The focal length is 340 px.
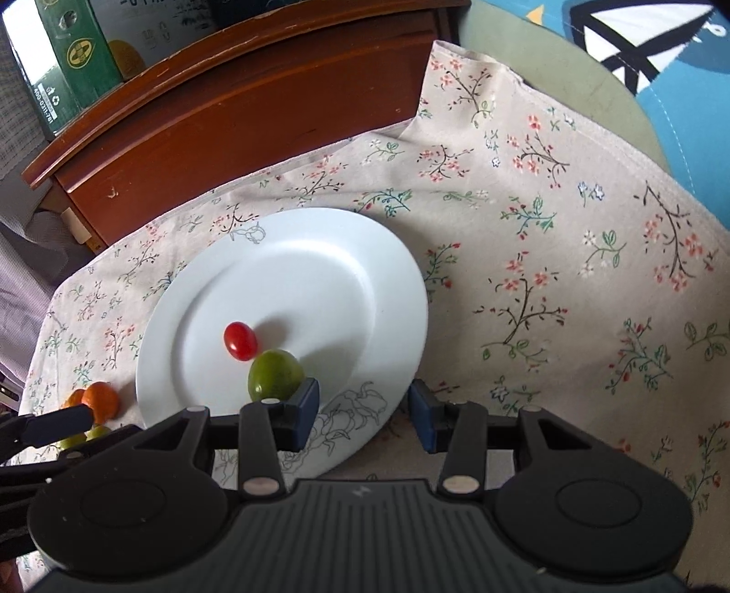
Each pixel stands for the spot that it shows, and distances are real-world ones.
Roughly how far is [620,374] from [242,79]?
13.98 inches

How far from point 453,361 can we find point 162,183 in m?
0.328

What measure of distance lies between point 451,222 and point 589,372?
5.49 inches

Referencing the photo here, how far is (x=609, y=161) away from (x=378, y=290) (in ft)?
0.516

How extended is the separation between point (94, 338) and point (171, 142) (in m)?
0.209

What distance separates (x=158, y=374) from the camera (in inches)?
7.89

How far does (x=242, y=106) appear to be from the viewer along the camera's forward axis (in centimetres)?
26.0

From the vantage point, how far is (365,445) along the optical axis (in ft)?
0.506

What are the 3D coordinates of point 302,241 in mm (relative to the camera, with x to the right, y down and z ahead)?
(-43, -49, 245)

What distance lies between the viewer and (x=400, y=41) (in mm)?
237

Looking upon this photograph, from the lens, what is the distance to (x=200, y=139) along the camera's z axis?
0.275 metres

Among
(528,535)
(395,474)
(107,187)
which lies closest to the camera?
(528,535)

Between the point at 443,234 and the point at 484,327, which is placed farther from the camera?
the point at 443,234

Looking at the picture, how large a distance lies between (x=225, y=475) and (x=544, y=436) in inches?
5.74

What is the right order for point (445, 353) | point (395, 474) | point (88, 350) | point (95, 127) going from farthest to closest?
point (88, 350) > point (95, 127) > point (445, 353) > point (395, 474)

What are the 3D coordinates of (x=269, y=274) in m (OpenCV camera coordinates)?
(-0.065, -0.024, 0.238)

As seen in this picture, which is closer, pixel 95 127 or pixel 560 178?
pixel 560 178

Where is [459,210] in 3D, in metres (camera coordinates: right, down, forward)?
(0.072, -0.071, 0.233)

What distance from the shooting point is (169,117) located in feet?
0.801

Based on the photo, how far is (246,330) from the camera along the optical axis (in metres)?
0.193

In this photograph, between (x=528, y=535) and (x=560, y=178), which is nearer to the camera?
(x=528, y=535)

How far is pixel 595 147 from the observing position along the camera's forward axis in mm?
139

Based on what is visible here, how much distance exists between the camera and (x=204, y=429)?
8.0 centimetres
